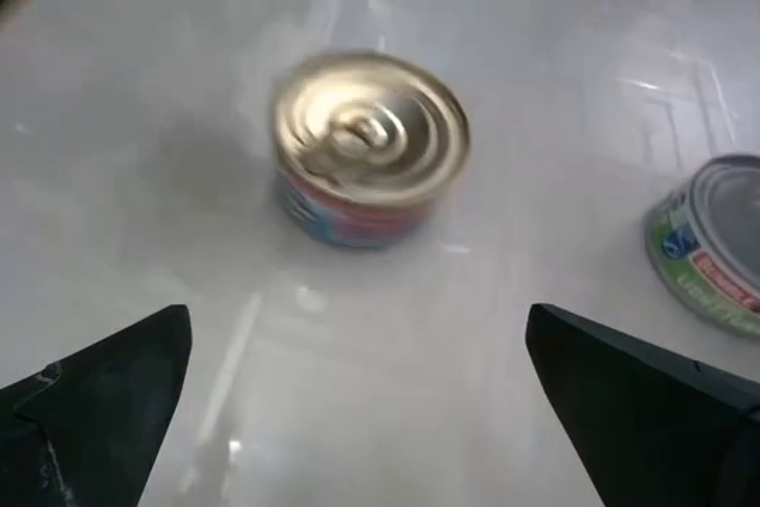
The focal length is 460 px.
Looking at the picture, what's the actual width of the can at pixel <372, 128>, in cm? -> 8.0 cm
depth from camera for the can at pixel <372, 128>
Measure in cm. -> 19.7 cm
